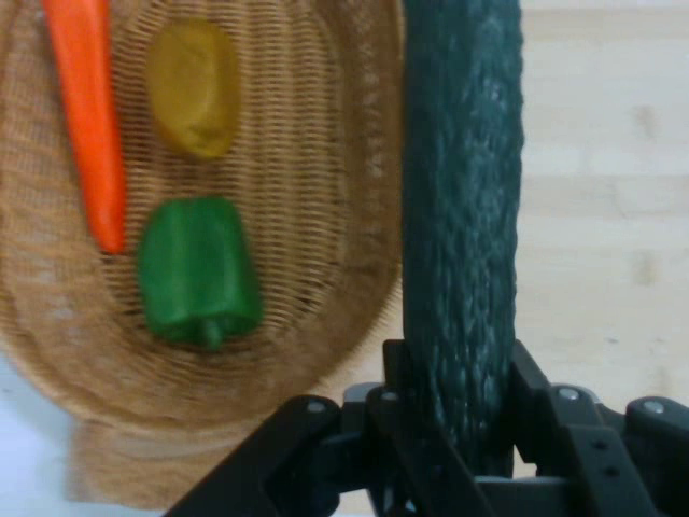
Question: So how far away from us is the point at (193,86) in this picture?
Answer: 395 millimeters

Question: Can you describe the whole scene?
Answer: A woven brown basket on the left holds an orange carrot, a green bell pepper and a rounded yellowish-brown item. To its right, a long dark green item with bumpy skin stretches up from the jaws of a black gripper. Underneath is a pale wood-look surface, with a whitish area at the lower left.

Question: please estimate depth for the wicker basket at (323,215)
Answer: 429 millimeters

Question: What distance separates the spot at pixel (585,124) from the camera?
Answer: 432 millimeters

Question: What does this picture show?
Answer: A black gripper is at a long, dark green, bumpy vegetable resembling a cucumber, beside a woven basket of colourful produce-like items.

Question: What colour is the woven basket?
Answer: The woven basket is brown.

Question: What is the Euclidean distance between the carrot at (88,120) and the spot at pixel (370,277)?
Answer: 203 millimeters

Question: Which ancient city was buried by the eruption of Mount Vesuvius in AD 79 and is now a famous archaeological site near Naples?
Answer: The city was Pompeii.

